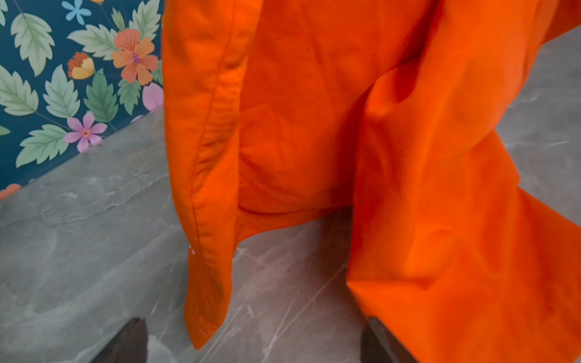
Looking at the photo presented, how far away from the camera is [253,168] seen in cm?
20.3

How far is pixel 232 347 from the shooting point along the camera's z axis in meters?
0.226

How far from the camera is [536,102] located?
14.78 inches

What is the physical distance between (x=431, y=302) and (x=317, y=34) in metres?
0.186

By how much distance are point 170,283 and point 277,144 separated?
0.166 m

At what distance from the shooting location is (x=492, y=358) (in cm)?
20.9

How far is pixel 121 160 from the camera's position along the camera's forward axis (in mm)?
385

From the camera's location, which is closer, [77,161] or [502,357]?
[502,357]

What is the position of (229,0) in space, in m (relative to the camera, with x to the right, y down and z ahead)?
(-0.019, -0.053, 0.088)

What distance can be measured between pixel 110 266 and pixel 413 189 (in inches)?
11.07

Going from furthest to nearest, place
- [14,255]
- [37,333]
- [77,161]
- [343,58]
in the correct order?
[77,161]
[14,255]
[37,333]
[343,58]

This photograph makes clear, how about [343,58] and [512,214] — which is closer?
[343,58]

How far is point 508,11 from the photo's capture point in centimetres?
14.3

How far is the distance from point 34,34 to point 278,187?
0.396 m

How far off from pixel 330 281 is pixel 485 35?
187 mm

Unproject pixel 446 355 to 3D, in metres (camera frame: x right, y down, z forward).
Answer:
(0.097, 0.103, 0.207)

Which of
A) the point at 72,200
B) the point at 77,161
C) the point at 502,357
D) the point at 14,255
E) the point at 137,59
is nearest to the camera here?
the point at 502,357

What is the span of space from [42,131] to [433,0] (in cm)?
49.8

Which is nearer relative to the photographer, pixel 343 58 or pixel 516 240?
pixel 343 58

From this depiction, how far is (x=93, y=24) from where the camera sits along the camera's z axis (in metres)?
0.383

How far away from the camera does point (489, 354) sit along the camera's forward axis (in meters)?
0.210

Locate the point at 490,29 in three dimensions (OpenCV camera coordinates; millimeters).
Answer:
(90, -66, 144)

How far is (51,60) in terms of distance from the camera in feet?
1.197
